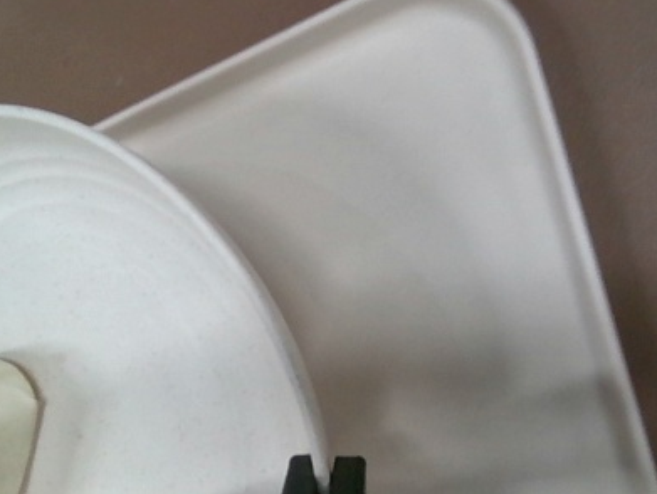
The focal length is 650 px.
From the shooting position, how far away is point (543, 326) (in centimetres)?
17.1

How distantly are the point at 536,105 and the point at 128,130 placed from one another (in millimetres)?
141

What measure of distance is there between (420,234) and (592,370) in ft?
0.195

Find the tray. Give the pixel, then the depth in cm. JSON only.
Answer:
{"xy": [451, 273], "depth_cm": 18.3}

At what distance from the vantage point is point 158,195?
0.585 feet

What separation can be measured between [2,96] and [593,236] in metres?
0.245

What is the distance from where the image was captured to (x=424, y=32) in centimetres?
18.3

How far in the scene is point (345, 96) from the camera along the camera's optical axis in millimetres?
196

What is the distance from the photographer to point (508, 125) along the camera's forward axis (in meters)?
0.174

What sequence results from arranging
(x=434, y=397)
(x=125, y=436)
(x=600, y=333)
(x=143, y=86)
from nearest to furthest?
(x=600, y=333), (x=434, y=397), (x=125, y=436), (x=143, y=86)

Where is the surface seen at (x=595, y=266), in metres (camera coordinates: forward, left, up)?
(0.164, -0.069, -0.005)

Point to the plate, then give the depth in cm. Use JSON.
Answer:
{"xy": [81, 288], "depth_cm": 20.4}

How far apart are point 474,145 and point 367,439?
9.3cm

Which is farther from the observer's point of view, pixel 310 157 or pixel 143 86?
pixel 143 86

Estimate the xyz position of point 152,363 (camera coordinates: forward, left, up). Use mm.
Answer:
(201, 53, -36)

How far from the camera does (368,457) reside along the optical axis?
0.646 feet

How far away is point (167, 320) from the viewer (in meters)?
0.195

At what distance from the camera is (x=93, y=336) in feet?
0.679

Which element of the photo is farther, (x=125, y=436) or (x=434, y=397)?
(x=125, y=436)
